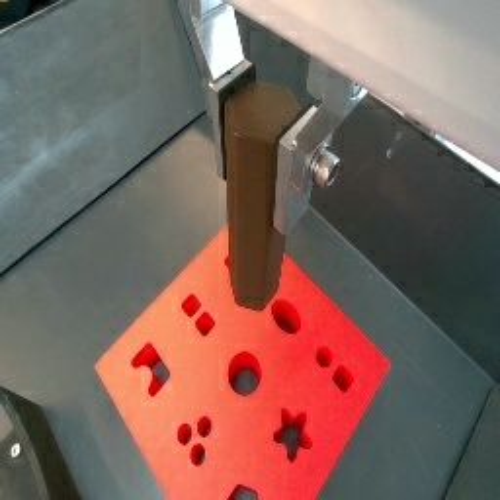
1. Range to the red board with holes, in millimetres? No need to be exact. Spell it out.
Three hundred sixteen millimetres.
